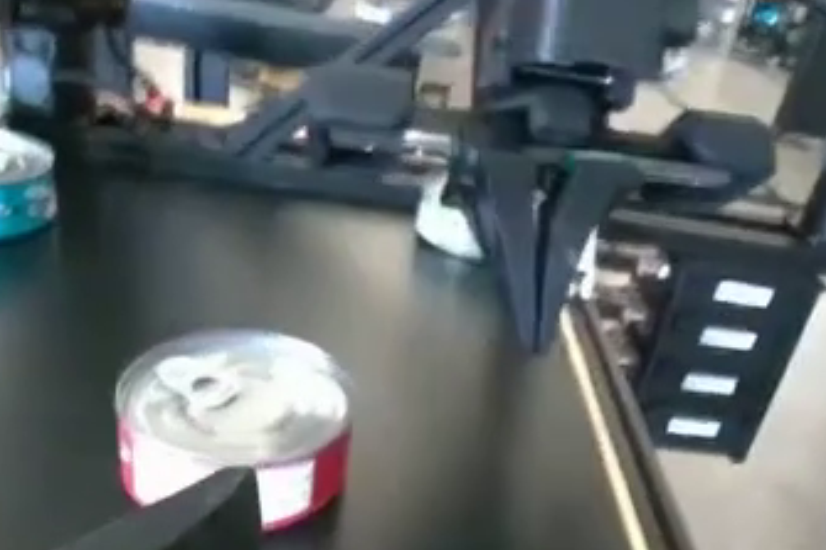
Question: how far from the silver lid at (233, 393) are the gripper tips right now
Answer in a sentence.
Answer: Distance from the claw tips to the silver lid at (233, 393) is estimated at 20 cm.

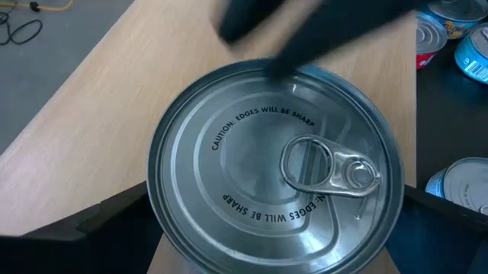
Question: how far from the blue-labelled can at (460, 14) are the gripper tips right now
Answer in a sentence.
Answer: Distance from the claw tips to the blue-labelled can at (460, 14) is estimated at 41 cm.

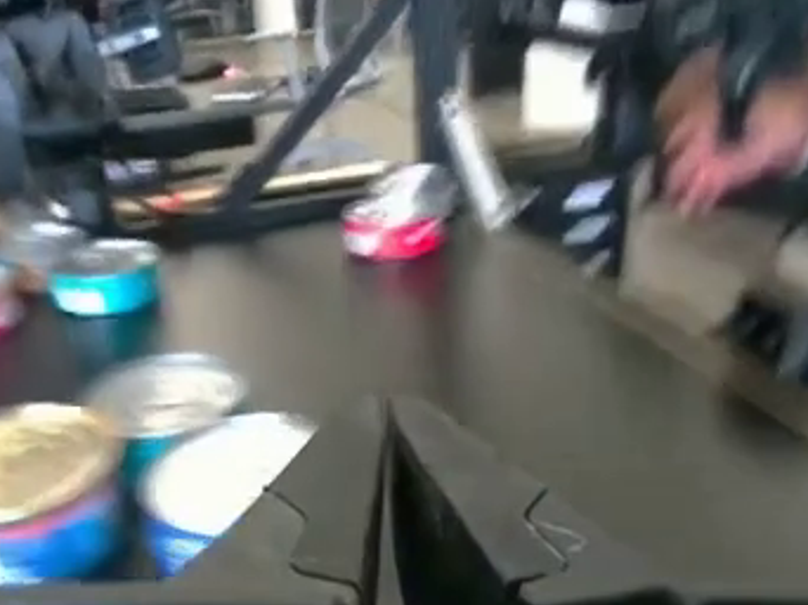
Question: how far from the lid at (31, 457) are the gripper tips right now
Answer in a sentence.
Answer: Distance from the claw tips to the lid at (31, 457) is estimated at 28 cm.

